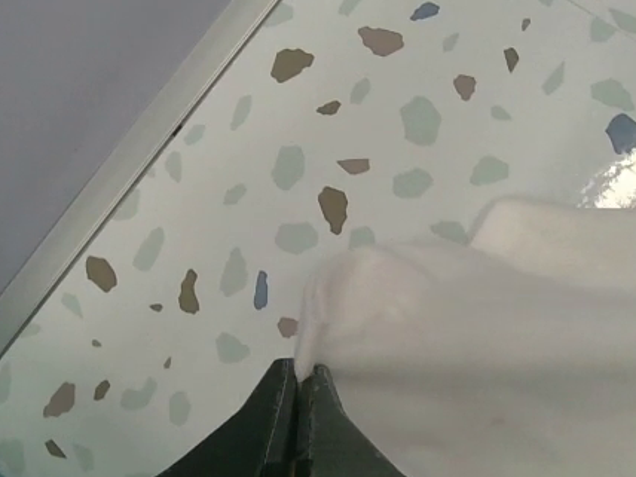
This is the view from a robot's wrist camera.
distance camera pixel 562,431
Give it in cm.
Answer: 19.3 cm
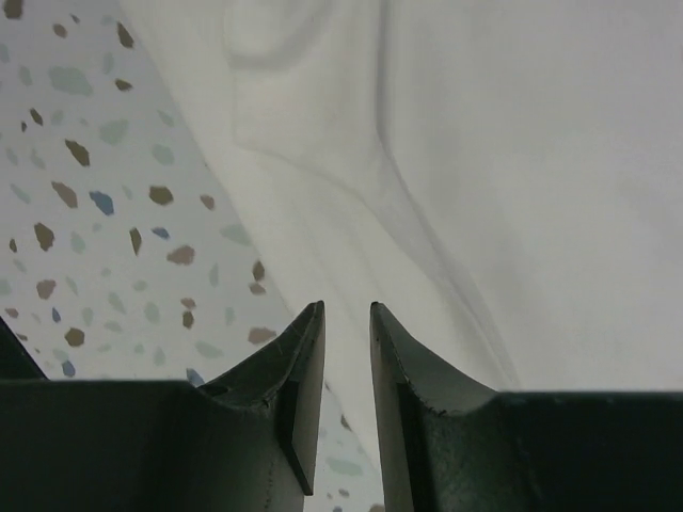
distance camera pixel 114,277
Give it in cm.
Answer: 28.2 cm
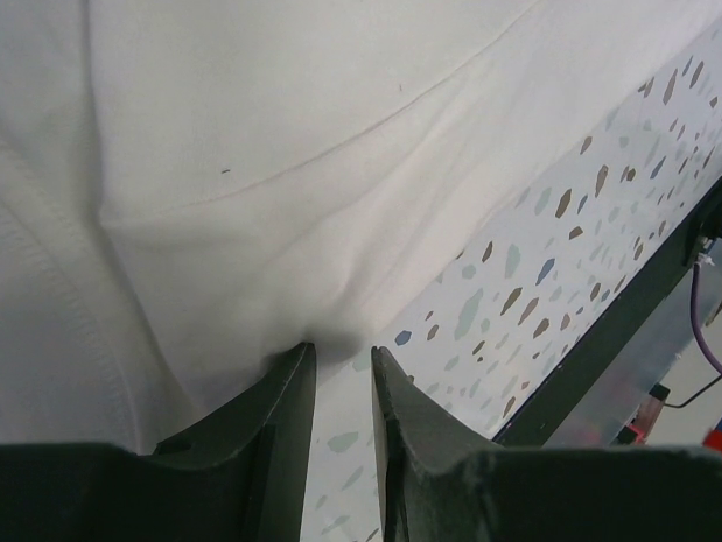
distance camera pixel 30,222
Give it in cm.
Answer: 8.4 cm
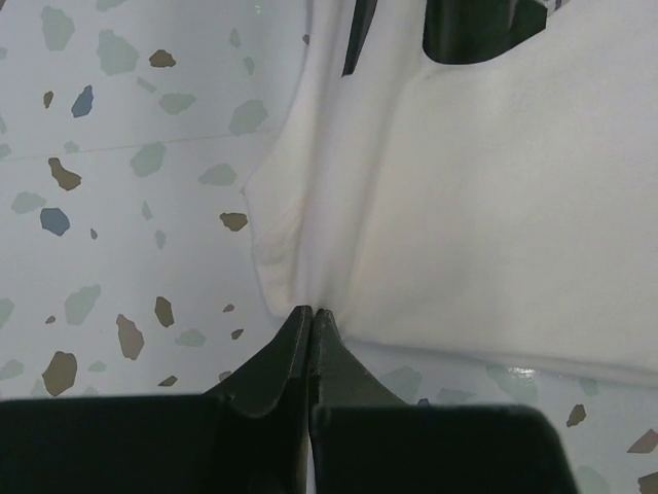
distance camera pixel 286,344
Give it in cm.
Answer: 10.5 cm
